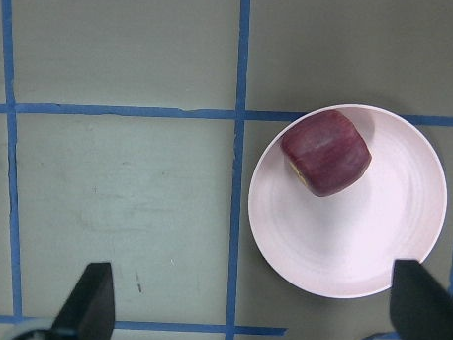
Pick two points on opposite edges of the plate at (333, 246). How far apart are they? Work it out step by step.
Real size ~ 19.4 cm
Edge pixels: (268, 261), (425, 138)
Size in pixels = sqrt((425 - 268)**2 + (261 - 138)**2) = 199 px
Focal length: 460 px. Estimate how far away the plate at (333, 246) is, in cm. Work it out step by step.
Distance = focal length * real size / size in pixels = 460 * 19.4 / 199 = 44.8 cm
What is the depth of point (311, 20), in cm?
45.6
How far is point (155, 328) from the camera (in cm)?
51.4
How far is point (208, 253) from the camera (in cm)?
49.8
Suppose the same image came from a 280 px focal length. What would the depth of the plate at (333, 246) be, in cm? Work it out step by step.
Distance = focal length * real size / size in pixels = 280 * 19.4 / 199 = 27.3 cm
